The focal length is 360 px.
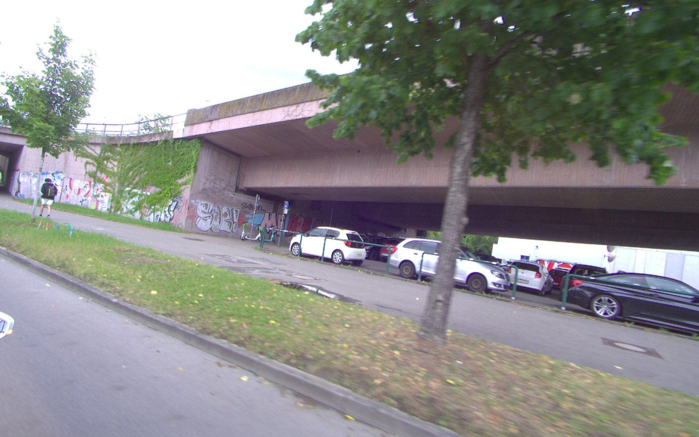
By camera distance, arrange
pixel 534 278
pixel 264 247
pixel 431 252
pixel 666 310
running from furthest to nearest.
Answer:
1. pixel 264 247
2. pixel 534 278
3. pixel 431 252
4. pixel 666 310

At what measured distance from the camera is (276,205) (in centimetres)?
2710

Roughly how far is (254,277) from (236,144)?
52.5 ft

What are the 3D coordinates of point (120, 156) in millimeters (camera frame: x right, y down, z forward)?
(-17314, -5223, 26987)

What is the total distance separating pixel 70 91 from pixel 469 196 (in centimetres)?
1458

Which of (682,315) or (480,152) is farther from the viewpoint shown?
(682,315)

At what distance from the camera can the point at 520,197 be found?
53.2 ft

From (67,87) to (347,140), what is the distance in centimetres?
1214

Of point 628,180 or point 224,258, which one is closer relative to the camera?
point 224,258

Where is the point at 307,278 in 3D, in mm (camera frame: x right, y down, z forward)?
(-1182, 1318, 9790)

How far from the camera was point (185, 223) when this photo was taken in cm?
2165

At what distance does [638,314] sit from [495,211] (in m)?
17.0

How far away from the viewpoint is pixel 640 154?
3446 mm

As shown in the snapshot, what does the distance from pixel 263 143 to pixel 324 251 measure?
30.4ft

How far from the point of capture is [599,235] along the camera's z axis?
2559 centimetres

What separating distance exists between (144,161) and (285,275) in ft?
68.8

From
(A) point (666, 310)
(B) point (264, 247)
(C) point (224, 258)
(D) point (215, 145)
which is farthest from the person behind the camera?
(D) point (215, 145)

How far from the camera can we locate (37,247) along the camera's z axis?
25.3 feet

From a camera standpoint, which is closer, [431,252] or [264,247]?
[431,252]

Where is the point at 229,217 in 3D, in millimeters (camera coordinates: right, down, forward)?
(-8093, -710, 23980)

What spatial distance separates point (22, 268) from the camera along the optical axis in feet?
22.5

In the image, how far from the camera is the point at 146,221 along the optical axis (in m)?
24.1

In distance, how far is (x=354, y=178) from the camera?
19.2 metres
